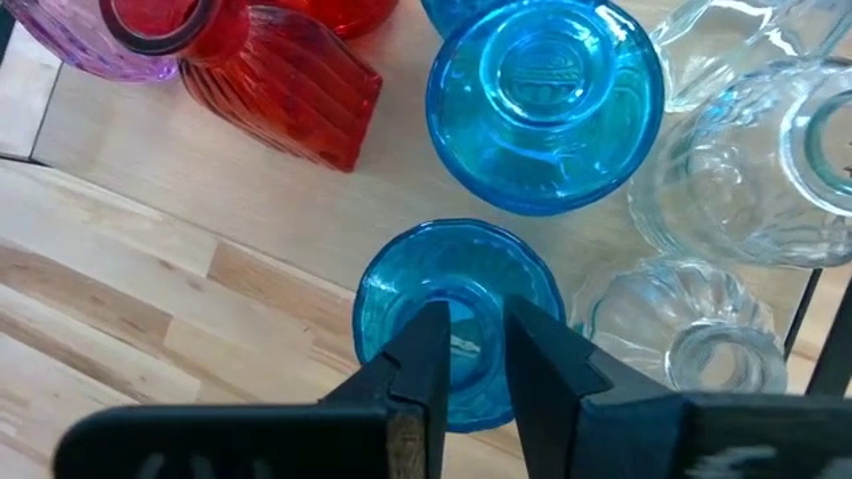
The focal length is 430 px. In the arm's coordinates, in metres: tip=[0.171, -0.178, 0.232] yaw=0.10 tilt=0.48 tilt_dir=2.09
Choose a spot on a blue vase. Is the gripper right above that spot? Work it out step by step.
Blue vase: pixel (457, 261)
Spot straight below the gripper: (476, 312)
Offset right in the picture ≈ -0.004 m
Offset up in the picture ≈ 0.012 m
Picture right, in the arm's axes = (cos(yaw), sin(yaw)) = (cos(0.10), sin(0.10)) = (0.995, 0.100)
Picture up, in the arm's axes = (-sin(yaw), cos(yaw)) = (-0.100, 0.995)
Move = offset right * picture right + offset up * picture up = -0.004 * (0.995, 0.100) + 0.012 * (-0.100, 0.995) = (-0.005, 0.012) m
Goal = tip + move = (0.171, -0.178) + (-0.005, 0.012) = (0.166, -0.166) m
Distance to move = sqrt((-0.005)^2 + 0.012^2) = 0.013 m
Lined up (within 0.02 m)? 0.013 < 0.02, so yes
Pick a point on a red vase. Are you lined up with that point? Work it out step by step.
Red vase: pixel (273, 72)
Spot straight below the gripper: (476, 312)
Offset right in the picture ≈ -0.073 m
Offset up in the picture ≈ 0.079 m
Picture right, in the arm's axes = (cos(yaw), sin(yaw)) = (cos(0.10), sin(0.10)) = (0.995, 0.100)
Picture up, in the arm's axes = (-sin(yaw), cos(yaw)) = (-0.100, 0.995)
Move = offset right * picture right + offset up * picture up = -0.073 * (0.995, 0.100) + 0.079 * (-0.100, 0.995) = (-0.081, 0.071) m
Goal = tip + move = (0.171, -0.178) + (-0.081, 0.071) = (0.090, -0.107) m
Distance to move = sqrt((-0.081)^2 + 0.071^2) = 0.108 m
Lined up (within 0.02 m)? 0.108 >= 0.02, so no
